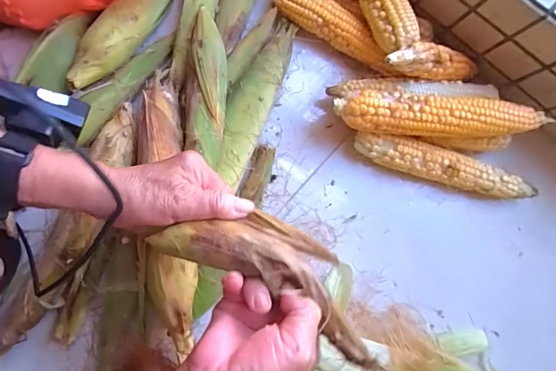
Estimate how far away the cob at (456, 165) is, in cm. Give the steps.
Edge pixels: (353, 140), (535, 196)
Physical size ≈ 22.6 cm
Size in the image = √((535 - 353)² + (196 - 140)²) = 190 px
Focal length ≈ 390 px
Depth = focal length × physical size / size in the image = 390 × 22.6 / 190 = 46.4 cm
